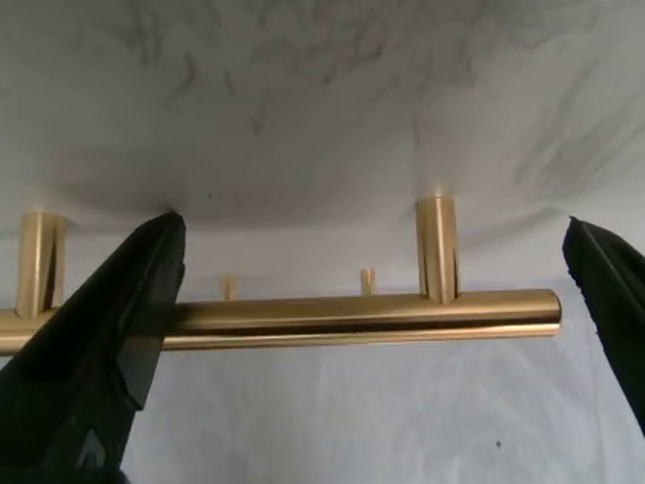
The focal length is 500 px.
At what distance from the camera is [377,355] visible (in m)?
0.55

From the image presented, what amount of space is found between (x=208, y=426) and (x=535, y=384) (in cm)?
35.9

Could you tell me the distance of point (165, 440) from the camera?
52.9cm

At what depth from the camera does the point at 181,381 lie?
0.54 metres

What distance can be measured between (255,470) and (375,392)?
149 mm

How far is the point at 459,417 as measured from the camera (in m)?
0.54

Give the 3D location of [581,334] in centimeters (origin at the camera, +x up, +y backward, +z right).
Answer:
(-10.4, -55.2, 29.2)

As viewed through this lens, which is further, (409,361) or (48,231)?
(409,361)

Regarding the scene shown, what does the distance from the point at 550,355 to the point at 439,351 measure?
126 mm

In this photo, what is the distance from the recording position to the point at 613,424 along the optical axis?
0.54m

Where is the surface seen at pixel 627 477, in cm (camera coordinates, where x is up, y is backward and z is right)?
(-25.5, -52.4, 33.0)

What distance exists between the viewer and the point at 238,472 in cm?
52.3

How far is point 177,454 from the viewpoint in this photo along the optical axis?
526 mm

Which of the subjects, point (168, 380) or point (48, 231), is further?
point (168, 380)

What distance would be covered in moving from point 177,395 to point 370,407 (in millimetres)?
207

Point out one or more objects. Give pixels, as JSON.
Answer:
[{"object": "handle", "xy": [312, 317]}]

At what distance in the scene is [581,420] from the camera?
21.17 inches
